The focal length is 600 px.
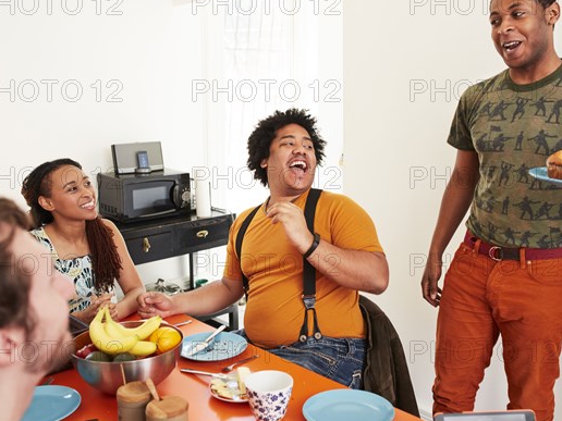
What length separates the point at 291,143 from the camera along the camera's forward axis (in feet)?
7.20

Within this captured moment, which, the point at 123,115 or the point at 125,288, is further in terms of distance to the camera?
the point at 123,115

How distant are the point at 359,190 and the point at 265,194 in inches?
58.7

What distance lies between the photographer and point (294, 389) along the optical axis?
1.41m

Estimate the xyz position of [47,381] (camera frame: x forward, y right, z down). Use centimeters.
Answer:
(152, -58, 43)

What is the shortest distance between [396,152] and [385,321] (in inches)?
45.6

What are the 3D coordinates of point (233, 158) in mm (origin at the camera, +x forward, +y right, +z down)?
(4389, -346, -383)

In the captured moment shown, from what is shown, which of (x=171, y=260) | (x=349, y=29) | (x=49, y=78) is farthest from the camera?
(x=171, y=260)

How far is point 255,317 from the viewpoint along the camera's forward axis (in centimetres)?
202

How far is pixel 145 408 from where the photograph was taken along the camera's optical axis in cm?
121

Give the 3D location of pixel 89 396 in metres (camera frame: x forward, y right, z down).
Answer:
(1.43, -0.45, 0.44)

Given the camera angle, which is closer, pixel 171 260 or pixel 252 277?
pixel 252 277

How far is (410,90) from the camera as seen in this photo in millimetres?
2727

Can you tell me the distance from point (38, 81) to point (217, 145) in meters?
1.30

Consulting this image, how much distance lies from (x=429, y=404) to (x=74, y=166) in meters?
1.96

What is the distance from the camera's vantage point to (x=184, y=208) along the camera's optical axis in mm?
3799

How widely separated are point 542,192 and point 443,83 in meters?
0.90

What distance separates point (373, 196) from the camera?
9.85 feet

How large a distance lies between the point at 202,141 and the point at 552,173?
301 centimetres

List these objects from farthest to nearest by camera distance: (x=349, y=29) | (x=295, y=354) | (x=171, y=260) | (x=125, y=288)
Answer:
(x=171, y=260) > (x=349, y=29) > (x=125, y=288) > (x=295, y=354)

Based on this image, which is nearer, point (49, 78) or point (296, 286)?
point (296, 286)

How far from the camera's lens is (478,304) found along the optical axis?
200 cm

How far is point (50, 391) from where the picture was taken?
56.3 inches
